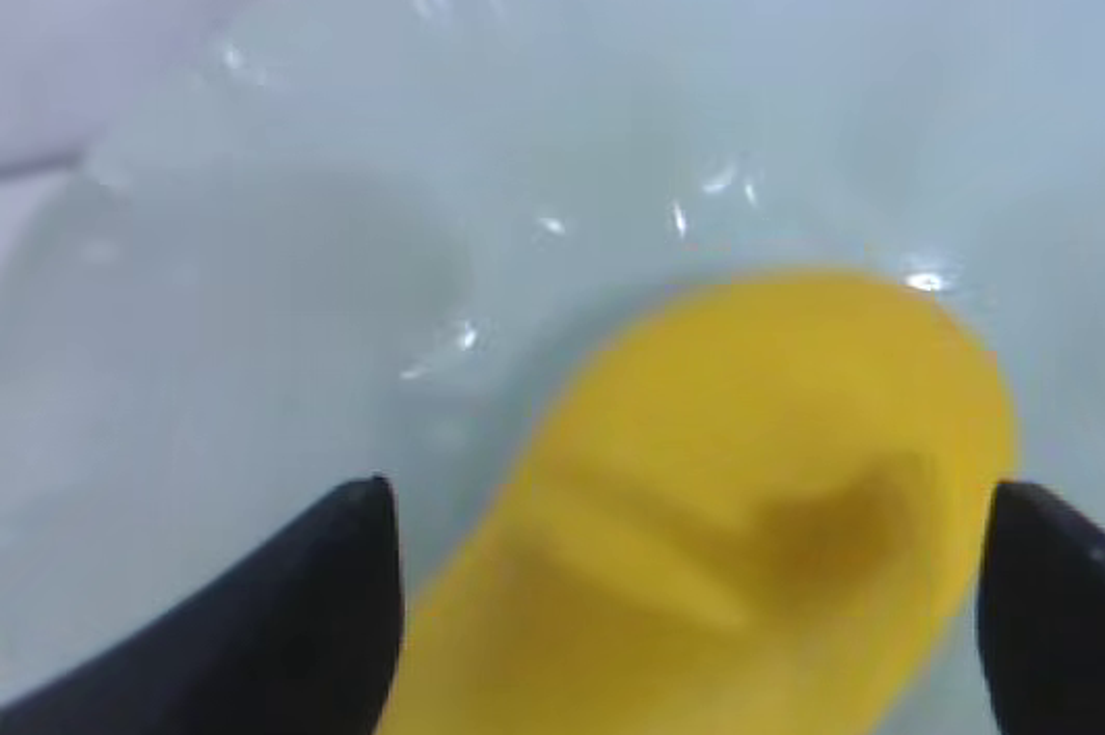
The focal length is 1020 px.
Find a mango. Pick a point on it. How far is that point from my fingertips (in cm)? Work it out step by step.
Where the fingertips would meet: at (684, 549), depth ≈ 12.0 cm
Mango: at (728, 526), depth ≈ 13.6 cm
Ahead = object depth − fingertip depth = 13.6 − 12.0 = 1.6 cm
Right of the fingertips ≈ 0.6 cm
Down from the fingertips ≈ 0.1 cm
Straight-line distance = √(ahead² + right² + down²) = √(1.6² + 0.6² + 0.1²) = 1.7 cm
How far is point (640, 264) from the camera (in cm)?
19.8
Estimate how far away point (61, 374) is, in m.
0.152
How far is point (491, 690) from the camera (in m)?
0.133
